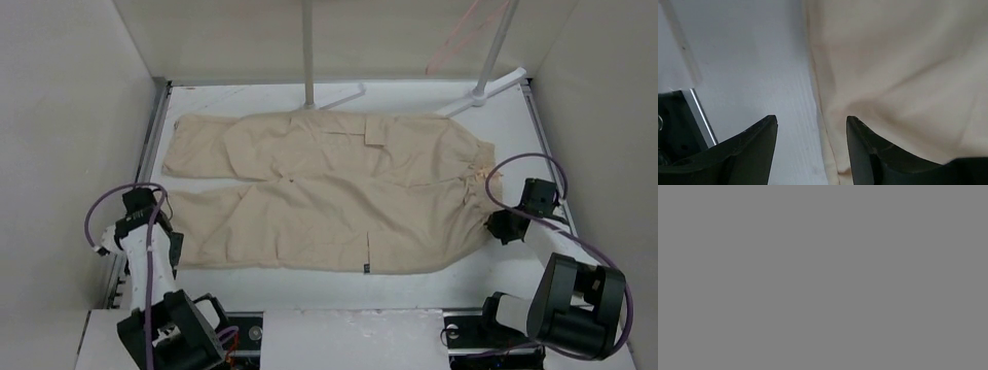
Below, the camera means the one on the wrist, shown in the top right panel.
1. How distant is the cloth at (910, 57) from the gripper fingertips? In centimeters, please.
Approx. 9.8 centimeters.
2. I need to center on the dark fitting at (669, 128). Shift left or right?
Left.
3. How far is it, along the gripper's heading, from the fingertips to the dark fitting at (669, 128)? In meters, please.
Approx. 0.026 meters.
